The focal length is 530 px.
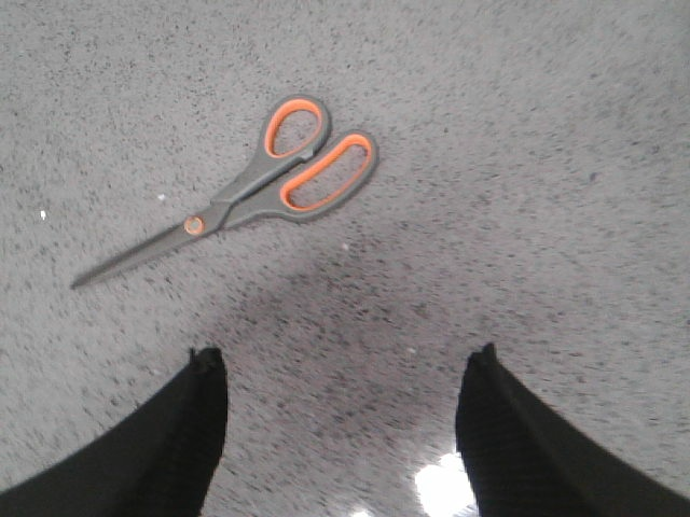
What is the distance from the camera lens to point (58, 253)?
0.329 metres

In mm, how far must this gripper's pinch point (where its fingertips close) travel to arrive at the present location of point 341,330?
193

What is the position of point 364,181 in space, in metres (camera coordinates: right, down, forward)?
(0.012, -0.034, 0.323)

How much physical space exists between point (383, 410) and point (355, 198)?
126mm

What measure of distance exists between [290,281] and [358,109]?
12.1cm

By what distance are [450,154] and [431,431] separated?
16.4 centimetres

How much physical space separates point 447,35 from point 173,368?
27.3cm

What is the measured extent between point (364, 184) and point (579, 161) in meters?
0.132

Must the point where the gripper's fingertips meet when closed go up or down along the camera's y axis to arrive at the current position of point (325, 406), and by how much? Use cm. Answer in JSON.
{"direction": "down", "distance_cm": 6.2}

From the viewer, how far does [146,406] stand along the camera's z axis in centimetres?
8.5

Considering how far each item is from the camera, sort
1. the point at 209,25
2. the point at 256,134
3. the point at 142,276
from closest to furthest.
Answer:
the point at 142,276 < the point at 256,134 < the point at 209,25

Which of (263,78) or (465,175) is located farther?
(263,78)

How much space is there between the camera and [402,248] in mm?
319

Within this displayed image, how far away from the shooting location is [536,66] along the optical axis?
1.135 feet

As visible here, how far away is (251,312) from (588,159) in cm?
22.4

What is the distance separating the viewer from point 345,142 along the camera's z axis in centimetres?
33.0

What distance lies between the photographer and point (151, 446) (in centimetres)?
7.5

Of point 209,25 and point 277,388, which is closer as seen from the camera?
point 277,388

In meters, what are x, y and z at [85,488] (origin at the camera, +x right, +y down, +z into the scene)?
(-0.031, 0.030, 0.065)

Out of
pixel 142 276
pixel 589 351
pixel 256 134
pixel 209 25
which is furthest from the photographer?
pixel 209 25

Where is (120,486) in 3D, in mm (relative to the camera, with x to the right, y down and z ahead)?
(-28, 30, 66)

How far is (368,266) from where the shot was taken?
317mm

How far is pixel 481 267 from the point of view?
313mm

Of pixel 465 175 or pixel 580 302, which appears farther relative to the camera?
pixel 465 175

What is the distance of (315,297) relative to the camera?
0.314 metres

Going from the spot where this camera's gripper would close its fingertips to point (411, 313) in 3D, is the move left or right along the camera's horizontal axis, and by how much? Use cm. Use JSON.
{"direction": "right", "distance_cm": 3.8}

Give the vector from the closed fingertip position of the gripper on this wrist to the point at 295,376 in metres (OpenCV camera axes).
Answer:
(-0.028, 0.046, 0.186)
